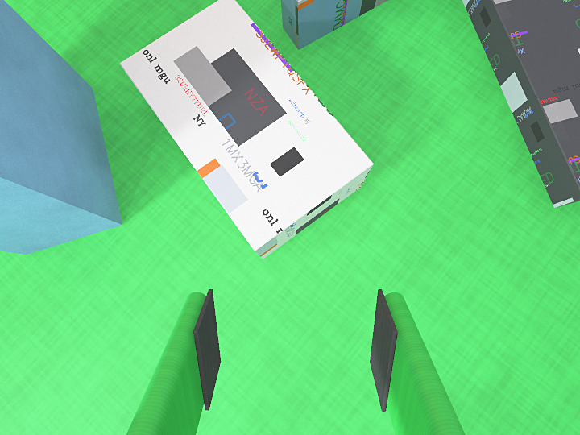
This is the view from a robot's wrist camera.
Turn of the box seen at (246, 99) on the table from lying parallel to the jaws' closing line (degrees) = 53
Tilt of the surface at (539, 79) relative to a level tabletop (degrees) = 0
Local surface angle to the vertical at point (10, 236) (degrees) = 0
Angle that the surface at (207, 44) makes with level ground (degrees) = 0
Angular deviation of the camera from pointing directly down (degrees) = 12
